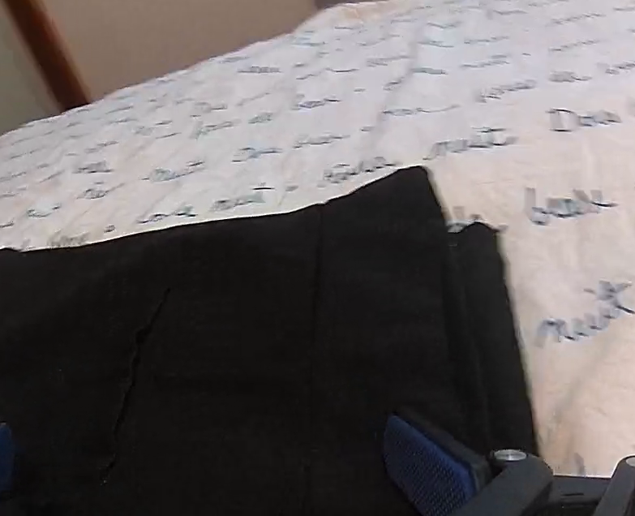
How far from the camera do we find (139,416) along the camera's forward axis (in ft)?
0.576

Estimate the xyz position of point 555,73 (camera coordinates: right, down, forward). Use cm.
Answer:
(14.7, -11.0, 33.6)

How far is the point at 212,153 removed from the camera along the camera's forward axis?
41.3cm

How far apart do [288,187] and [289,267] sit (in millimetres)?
127

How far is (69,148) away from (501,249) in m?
0.501

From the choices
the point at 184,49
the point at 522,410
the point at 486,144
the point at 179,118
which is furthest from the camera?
the point at 184,49

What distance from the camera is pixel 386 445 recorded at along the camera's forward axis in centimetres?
13.9

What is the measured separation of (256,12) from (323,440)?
1.446 m

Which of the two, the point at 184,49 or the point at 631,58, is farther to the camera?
the point at 184,49

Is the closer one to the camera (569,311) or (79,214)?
(569,311)

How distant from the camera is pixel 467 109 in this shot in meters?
0.333

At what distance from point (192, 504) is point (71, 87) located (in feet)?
5.552

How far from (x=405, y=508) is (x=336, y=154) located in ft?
0.813

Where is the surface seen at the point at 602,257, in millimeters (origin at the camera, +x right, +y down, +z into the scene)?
(101, -1, 197)

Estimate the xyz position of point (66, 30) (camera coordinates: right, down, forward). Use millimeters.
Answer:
(-679, -654, 1520)

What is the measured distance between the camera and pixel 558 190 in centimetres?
23.8

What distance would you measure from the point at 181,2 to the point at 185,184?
1244 mm

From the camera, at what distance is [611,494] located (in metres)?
0.080

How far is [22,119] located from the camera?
1.423 metres

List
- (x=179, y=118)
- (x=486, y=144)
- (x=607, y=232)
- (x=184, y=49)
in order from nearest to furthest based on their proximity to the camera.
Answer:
(x=607, y=232) < (x=486, y=144) < (x=179, y=118) < (x=184, y=49)

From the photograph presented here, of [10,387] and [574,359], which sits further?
[10,387]

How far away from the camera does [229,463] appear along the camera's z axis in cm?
15.0

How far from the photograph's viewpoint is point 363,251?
0.203 m
